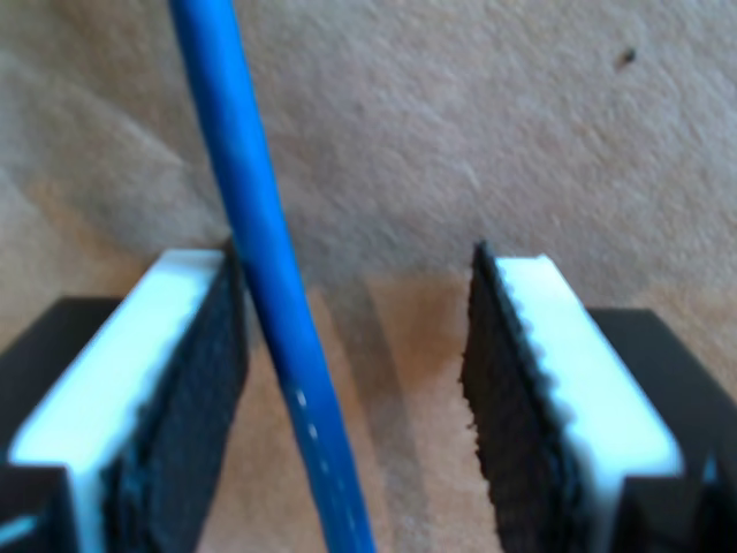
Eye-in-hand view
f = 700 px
The camera sees the point at (454, 438) at a depth of 12 centimeters.
The point at (361, 454) sits 12 centimeters from the camera.
The segment joining the point at (409, 392) and the point at (161, 136) has a length of 6 centimeters.
Relative to the camera, the point at (271, 385) sits at a depth of 12 centimeters.
The depth at the point at (82, 69) is 9 centimeters.
